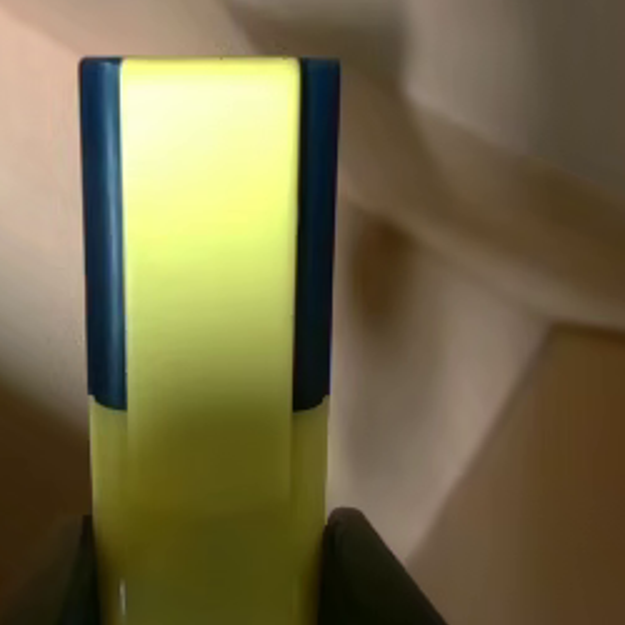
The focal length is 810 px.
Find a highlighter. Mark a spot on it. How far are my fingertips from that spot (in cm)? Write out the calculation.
Where the fingertips would meet: at (198, 579), depth ~ 9.5 cm
Highlighter: at (203, 131), depth ~ 7.3 cm
Ahead = object depth - fingertip depth = 7.3 - 9.5 = -2.2 cm
Right of the fingertips ~ 0.1 cm
Down from the fingertips ~ -4.8 cm
Total distance = sqrt(ahead**2 + right**2 + down**2) = sqrt((-2.2)**2 + 0.1**2 + (-4.8)**2) = 5.3 cm
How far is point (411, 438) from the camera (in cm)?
20.2
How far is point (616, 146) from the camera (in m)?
0.101
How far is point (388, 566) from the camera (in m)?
0.077
